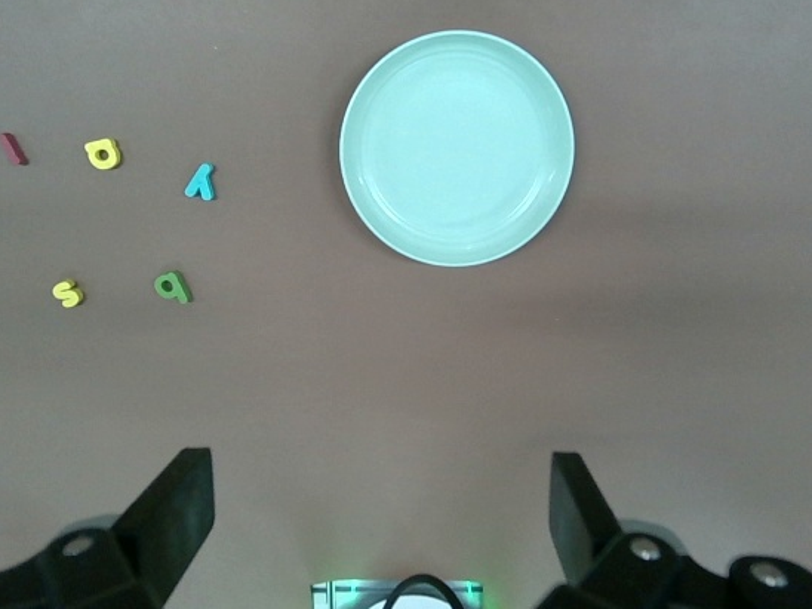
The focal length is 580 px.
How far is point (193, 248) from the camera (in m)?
0.532
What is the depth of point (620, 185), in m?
0.522
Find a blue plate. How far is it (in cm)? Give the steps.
Location: (458, 145)
Opposite edges: (340, 148), (574, 148)
Span in pixels = 574 - 340 = 234 px
Real span: about 19.8 cm
Distance from the camera = focal length * real span / span in pixels = 580 * 19.8 / 234 = 49.1 cm
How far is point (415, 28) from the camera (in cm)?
47.9
